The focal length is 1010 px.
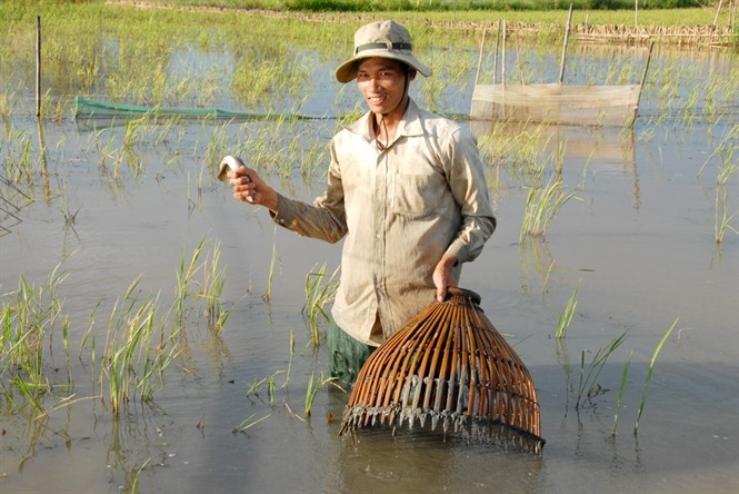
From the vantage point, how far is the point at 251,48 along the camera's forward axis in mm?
15633

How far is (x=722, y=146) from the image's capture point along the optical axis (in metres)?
8.05

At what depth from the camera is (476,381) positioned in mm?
2518

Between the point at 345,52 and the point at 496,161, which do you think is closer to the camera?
the point at 496,161

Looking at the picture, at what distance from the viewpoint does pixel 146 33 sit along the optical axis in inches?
636

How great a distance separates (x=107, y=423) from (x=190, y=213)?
2710 millimetres

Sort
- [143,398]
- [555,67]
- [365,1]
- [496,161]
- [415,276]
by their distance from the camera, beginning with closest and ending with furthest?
[415,276]
[143,398]
[496,161]
[555,67]
[365,1]

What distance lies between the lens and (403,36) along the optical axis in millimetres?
2574

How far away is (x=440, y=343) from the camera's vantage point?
2.51 m

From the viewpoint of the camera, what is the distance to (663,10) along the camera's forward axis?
91.3ft

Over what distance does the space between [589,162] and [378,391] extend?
553 cm

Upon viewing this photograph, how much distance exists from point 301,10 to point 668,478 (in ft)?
75.8

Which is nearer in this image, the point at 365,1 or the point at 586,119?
the point at 586,119

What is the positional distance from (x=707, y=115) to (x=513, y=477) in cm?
824

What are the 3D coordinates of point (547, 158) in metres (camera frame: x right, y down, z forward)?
(1.27, -0.63, 7.22)

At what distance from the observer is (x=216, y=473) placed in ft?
9.23

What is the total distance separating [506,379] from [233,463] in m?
0.85

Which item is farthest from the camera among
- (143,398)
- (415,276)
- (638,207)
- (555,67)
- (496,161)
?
(555,67)

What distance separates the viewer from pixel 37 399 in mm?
3166

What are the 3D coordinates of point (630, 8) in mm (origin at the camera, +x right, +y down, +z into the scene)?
(7404, -6758, 28766)

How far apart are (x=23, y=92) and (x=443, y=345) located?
830 cm

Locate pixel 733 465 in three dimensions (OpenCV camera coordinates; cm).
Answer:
(106, 64, 295)

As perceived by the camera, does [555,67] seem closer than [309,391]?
No
